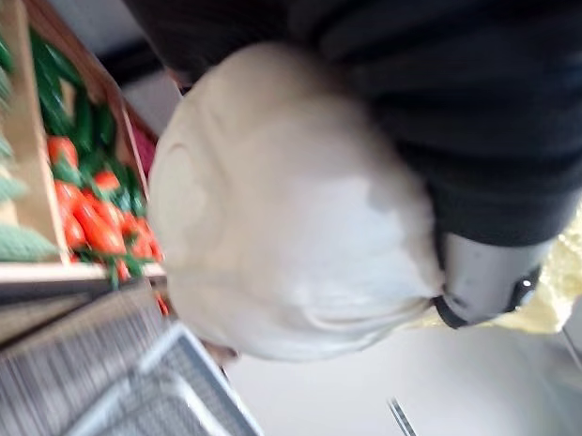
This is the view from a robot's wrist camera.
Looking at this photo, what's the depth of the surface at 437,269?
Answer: 0.08 m.
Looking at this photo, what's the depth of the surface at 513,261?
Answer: 0.07 m.
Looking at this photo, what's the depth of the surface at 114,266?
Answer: 0.39 m.
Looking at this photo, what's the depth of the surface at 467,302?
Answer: 0.08 m.
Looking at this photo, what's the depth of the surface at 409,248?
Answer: 0.07 m.
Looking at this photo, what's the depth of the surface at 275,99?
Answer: 0.07 m.
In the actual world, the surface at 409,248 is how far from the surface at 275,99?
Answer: 0.05 m.
